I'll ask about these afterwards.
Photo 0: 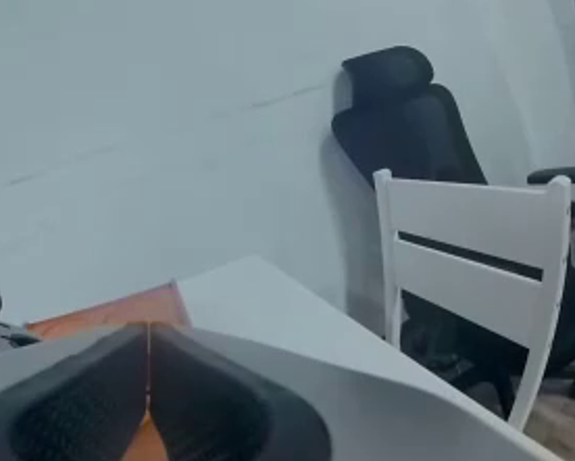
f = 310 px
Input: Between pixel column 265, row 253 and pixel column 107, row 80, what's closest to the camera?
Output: Pretty sure it's pixel column 107, row 80.
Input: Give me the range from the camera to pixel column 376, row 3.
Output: The camera is 41.8 inches from pixel column 376, row 3.
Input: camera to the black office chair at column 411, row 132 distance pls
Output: 41.5 inches, roughly.
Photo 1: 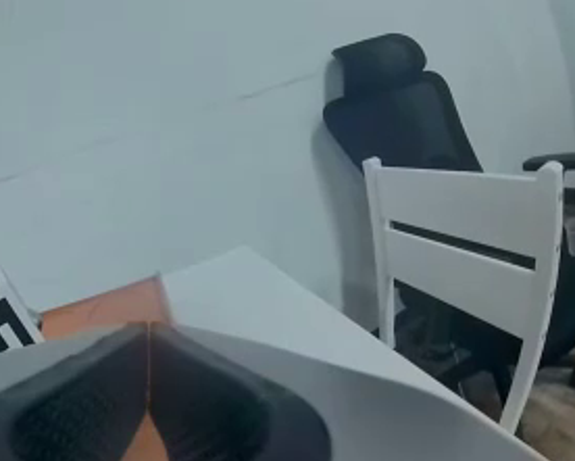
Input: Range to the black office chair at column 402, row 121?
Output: About 40.6 inches.
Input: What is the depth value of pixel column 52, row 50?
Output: 22.3 inches.
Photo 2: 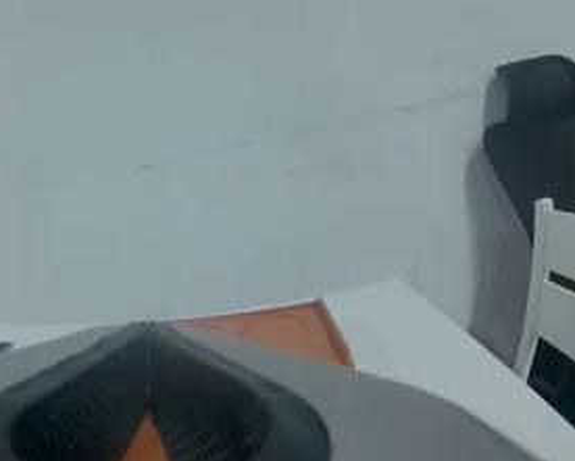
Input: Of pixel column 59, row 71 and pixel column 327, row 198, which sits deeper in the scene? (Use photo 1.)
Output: Looks like pixel column 327, row 198.
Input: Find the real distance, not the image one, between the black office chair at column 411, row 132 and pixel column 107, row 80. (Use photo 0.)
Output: My estimate is 37.7 inches.
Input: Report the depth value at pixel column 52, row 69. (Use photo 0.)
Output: 22.8 inches.
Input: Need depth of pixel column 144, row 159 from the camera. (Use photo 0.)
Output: The camera is 29.7 inches from pixel column 144, row 159.
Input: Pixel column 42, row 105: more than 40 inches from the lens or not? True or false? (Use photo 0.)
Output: False.
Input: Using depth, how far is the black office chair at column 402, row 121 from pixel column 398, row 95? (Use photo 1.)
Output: The distance is about 3.7 inches.
